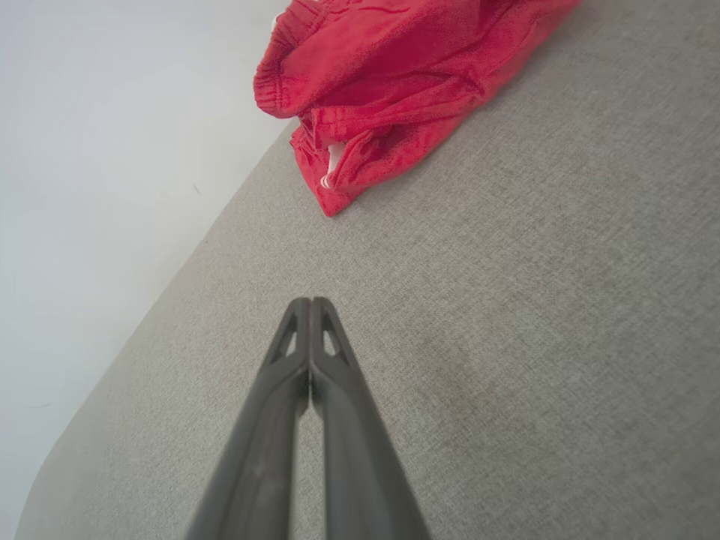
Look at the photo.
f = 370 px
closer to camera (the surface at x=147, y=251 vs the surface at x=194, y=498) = the surface at x=194, y=498
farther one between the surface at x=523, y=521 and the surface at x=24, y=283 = the surface at x=24, y=283
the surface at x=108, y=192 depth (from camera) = 0.484 meters
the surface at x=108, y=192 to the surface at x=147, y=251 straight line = 0.108 meters
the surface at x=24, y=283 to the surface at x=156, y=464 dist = 0.476 meters
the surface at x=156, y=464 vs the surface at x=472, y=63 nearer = the surface at x=472, y=63
